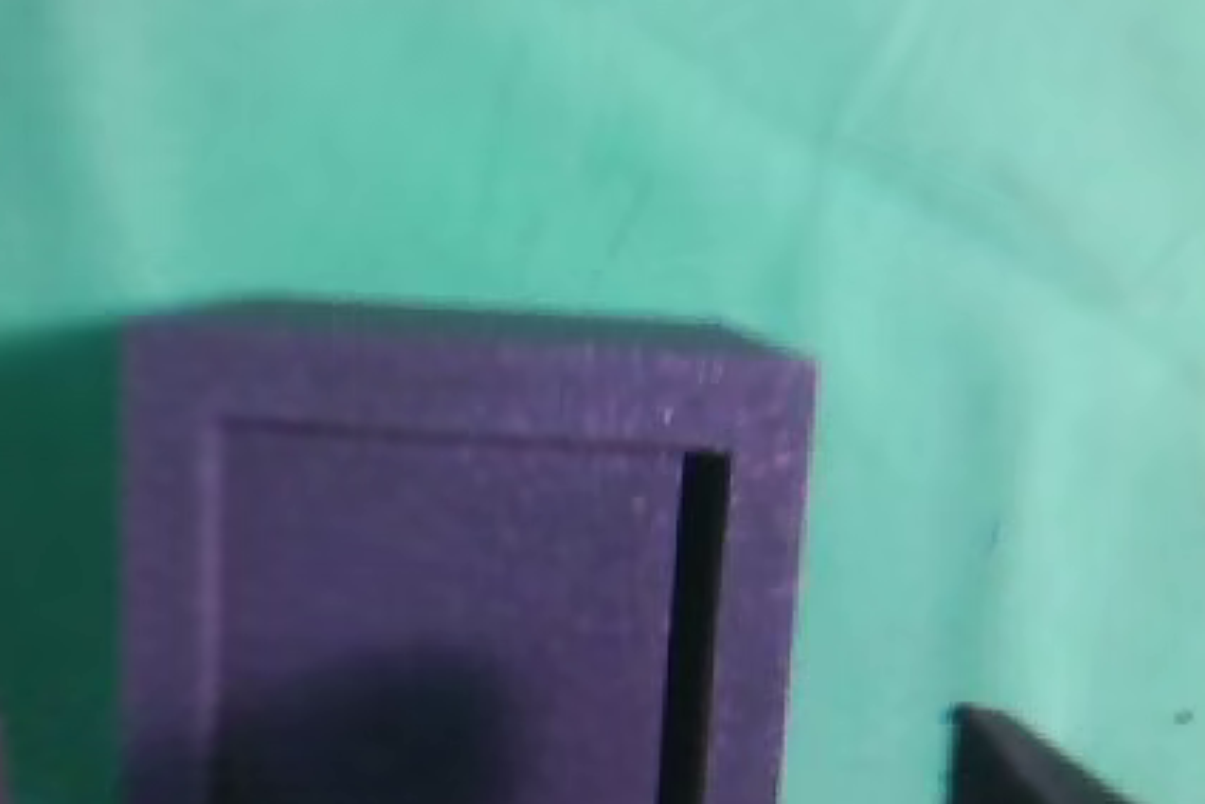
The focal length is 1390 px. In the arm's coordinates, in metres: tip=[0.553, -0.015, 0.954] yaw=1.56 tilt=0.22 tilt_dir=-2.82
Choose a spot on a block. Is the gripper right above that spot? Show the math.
Block: at (436, 666)
Going straight down, the gripper lands at: (485, 509)
Error right in the picture ≈ -0.006 m
Error up in the picture ≈ -0.020 m
Picture right, in the arm's axes = (cos(yaw), sin(yaw)) = (cos(1.56), sin(1.56)) = (0.011, 1.000)
Picture up, in the arm's axes = (-sin(yaw), cos(yaw)) = (-1.000, 0.011)
Move = error right × picture right + error up × picture up = -0.006 × (0.011, 1.000) + (-0.020) × (-1.000, 0.011) = (0.020, -0.006) m
Target = tip + move = (0.553, -0.015) + (0.020, -0.006) = (0.573, -0.021) m
Distance to move = √(0.020² + (-0.006)²) = 0.021 m
Lined up (within 0.02 m)? 0.021 ≥ 0.02, so no
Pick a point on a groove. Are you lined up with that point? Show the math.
Groove: at (163, 654)
Going straight down, the gripper lands at: (485, 509)
Error right in the picture ≈ -0.041 m
Error up in the picture ≈ -0.018 m
Picture right, in the arm's axes = (cos(yaw), sin(yaw)) = (cos(1.56), sin(1.56)) = (0.011, 1.000)
Picture up, in the arm's axes = (-sin(yaw), cos(yaw)) = (-1.000, 0.011)
Move = error right × picture right + error up × picture up = -0.041 × (0.011, 1.000) + (-0.018) × (-1.000, 0.011) = (0.018, -0.041) m
Target = tip + move = (0.553, -0.015) + (0.018, -0.041) = (0.571, -0.056) m
Distance to move = √(0.018² + (-0.041)²) = 0.045 m
Lined up (within 0.02 m)? 0.045 ≥ 0.02, so no
